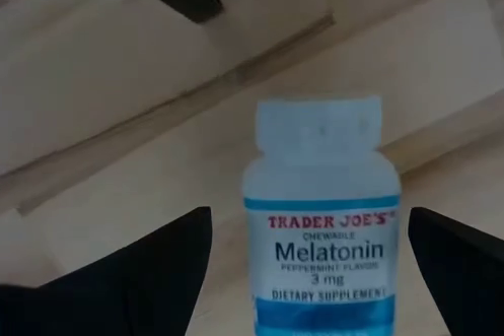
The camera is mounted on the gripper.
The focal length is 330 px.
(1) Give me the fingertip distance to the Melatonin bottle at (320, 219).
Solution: Approximately 1.7 centimetres.
